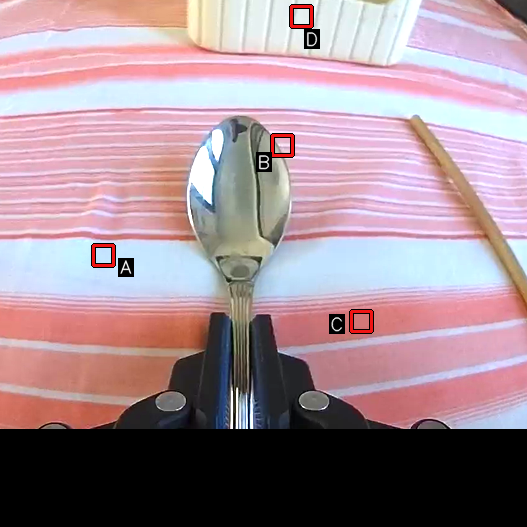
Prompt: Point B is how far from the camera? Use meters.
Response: 0.185

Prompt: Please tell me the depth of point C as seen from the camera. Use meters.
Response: 0.132

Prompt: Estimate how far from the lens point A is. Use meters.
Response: 0.135

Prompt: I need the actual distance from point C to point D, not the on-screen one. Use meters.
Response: 0.185

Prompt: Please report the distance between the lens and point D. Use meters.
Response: 0.219

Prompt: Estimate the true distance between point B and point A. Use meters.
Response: 0.099

